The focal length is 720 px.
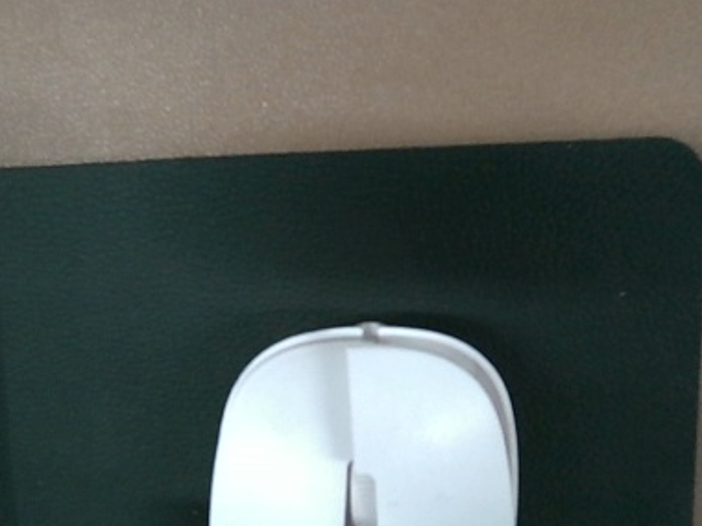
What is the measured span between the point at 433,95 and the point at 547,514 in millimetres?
96

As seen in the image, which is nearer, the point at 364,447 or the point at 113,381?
the point at 364,447

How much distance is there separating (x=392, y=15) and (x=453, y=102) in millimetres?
21

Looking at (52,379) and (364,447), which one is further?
(52,379)

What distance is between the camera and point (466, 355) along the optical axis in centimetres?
12.9

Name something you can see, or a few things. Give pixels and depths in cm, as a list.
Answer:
- white mouse [366,501]: 12.1 cm

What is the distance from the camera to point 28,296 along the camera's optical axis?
0.156 m

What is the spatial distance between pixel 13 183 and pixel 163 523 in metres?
0.080

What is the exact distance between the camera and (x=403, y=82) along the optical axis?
147 mm

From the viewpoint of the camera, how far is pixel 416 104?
147mm

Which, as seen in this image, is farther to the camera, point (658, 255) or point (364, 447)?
point (658, 255)

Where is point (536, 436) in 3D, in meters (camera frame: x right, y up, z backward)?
(0.041, -0.039, -0.154)

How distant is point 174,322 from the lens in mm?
155

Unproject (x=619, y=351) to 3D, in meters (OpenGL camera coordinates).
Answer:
(0.059, -0.019, -0.150)

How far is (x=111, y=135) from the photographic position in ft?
0.496

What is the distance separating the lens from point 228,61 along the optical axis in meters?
0.148

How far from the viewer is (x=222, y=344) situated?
6.11 inches

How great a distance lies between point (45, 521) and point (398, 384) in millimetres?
96
